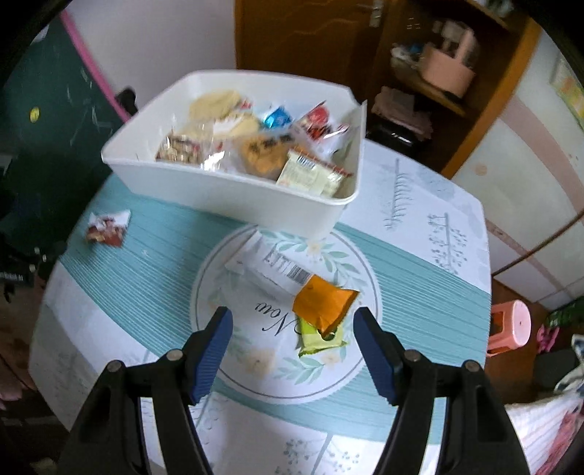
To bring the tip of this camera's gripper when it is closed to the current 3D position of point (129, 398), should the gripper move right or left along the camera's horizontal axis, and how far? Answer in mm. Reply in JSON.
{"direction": "left", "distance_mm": 63}

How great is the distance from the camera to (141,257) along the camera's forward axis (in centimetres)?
22.6

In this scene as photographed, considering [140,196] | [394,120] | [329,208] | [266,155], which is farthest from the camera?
[394,120]

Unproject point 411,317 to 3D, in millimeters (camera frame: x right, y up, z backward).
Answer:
(136, -75, -223)

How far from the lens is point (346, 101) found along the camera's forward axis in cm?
28.7

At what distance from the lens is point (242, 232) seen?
0.251 meters

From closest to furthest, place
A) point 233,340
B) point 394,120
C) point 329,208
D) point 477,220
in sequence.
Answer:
point 329,208 → point 233,340 → point 477,220 → point 394,120

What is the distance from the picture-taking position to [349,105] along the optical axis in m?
0.292

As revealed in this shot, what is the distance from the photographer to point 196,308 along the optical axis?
0.210m

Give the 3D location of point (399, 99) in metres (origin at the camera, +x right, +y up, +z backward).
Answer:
(0.526, 0.749, -0.816)

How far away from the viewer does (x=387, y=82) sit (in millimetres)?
885

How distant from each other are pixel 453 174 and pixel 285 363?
839mm

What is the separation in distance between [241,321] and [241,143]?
0.199m

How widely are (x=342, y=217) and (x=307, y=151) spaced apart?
0.299 ft

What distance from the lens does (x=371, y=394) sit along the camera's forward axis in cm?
18.6

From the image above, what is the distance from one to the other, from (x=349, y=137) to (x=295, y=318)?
0.234 meters

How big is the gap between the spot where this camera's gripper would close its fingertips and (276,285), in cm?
7.3

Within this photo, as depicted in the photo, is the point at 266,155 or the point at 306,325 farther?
the point at 266,155

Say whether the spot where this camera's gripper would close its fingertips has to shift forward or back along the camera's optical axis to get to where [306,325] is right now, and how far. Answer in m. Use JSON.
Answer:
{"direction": "forward", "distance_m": 0.069}

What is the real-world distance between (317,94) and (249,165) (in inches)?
7.45

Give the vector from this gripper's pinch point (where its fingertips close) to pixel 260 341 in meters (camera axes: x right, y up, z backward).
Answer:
(-0.033, -0.050, -0.074)

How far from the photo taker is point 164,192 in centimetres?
23.1

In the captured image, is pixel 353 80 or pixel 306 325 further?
pixel 353 80

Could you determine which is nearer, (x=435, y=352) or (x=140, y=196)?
(x=435, y=352)

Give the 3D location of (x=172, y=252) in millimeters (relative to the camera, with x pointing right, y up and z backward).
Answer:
(-139, -1, -232)

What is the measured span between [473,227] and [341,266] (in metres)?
0.271

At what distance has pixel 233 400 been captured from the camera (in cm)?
17.5
